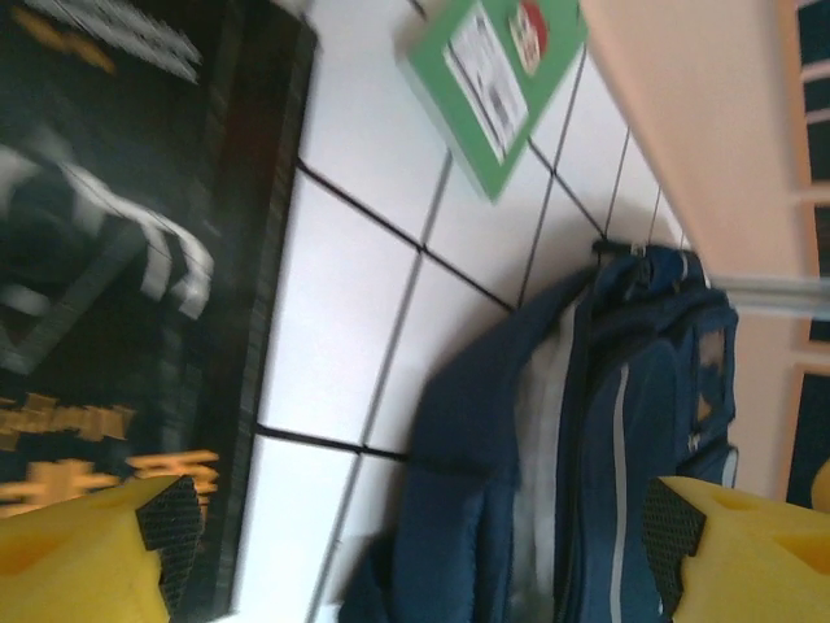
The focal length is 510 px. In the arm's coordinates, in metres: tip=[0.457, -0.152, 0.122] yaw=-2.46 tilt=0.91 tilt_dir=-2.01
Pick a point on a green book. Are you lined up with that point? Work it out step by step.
Green book: pixel (485, 68)
Spot straight below the gripper: (178, 403)
Gap right in the picture ≈ 0.155 m
Gap up in the picture ≈ 0.137 m
Picture right, in the arm's axes = (cos(yaw), sin(yaw)) = (cos(-2.46), sin(-2.46)) = (-0.777, -0.630)
Picture up, in the arm's axes = (-sin(yaw), cos(yaw)) = (0.630, -0.777)
Move = gap right · picture right + gap up · picture up = 0.155 · (-0.777, -0.630) + 0.137 · (0.630, -0.777) = (-0.034, -0.204) m
Target = tip + move = (0.457, -0.152) + (-0.034, -0.204) = (0.423, -0.356) m
Length of the move = √((-0.034)² + (-0.204)²) = 0.207 m
Lined up (within 0.02 m)? 0.207 ≥ 0.02, so no
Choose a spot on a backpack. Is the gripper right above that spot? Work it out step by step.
Backpack: pixel (594, 395)
Spot straight below the gripper: (178, 403)
Gap right in the picture ≈ 0.191 m
Gap up in the picture ≈ -0.028 m
Picture right, in the arm's axes = (cos(yaw), sin(yaw)) = (cos(-2.46), sin(-2.46)) = (-0.777, -0.630)
Picture up, in the arm's axes = (-sin(yaw), cos(yaw)) = (0.630, -0.777)
Move = gap right · picture right + gap up · picture up = 0.191 · (-0.777, -0.630) + (-0.028) · (0.630, -0.777) = (-0.166, -0.099) m
Target = tip + move = (0.457, -0.152) + (-0.166, -0.099) = (0.291, -0.251) m
Length of the move = √((-0.166)² + (-0.099)²) = 0.193 m
Lined up (within 0.02 m)? 0.193 ≥ 0.02, so no
